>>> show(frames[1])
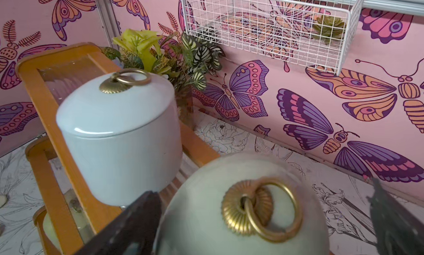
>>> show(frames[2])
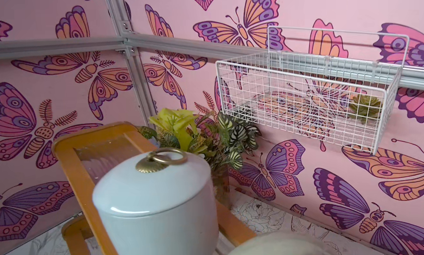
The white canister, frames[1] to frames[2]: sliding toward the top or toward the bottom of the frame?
Toward the bottom

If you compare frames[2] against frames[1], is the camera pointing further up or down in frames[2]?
Up

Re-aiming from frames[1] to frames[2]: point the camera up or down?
Up

